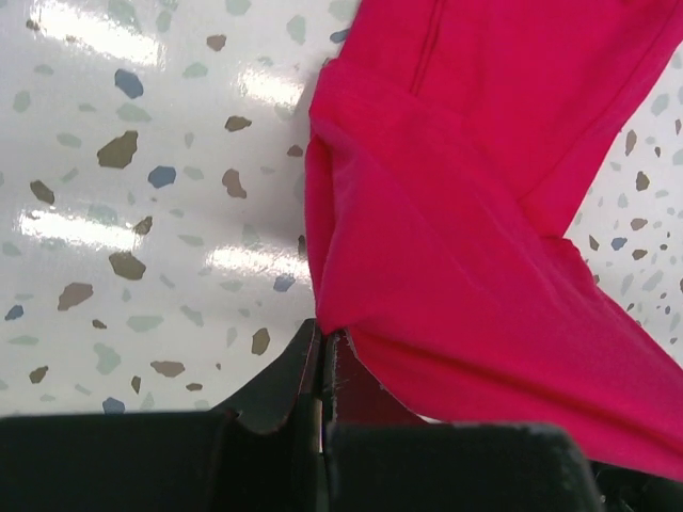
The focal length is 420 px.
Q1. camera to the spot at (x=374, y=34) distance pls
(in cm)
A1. Roughly 25.4 cm.

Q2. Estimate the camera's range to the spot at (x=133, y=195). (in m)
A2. 0.239 m, roughly.

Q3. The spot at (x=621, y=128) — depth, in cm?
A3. The depth is 33.4 cm.

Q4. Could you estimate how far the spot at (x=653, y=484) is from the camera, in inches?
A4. Close to 18.2 in.

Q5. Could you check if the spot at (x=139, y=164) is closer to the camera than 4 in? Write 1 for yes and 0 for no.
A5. 0

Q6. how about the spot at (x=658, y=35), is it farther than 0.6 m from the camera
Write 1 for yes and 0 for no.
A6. 0

